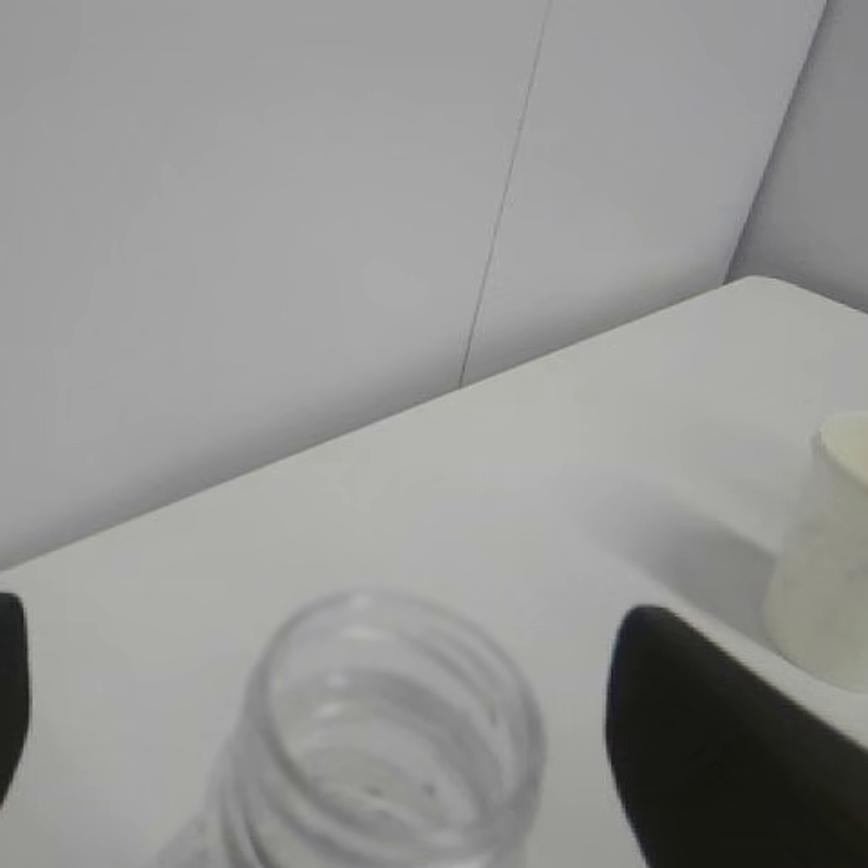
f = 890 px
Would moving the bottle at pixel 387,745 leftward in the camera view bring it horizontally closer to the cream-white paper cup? No.
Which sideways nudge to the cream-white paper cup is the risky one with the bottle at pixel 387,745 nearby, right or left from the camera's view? Left.
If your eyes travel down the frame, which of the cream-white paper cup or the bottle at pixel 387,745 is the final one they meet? The bottle.
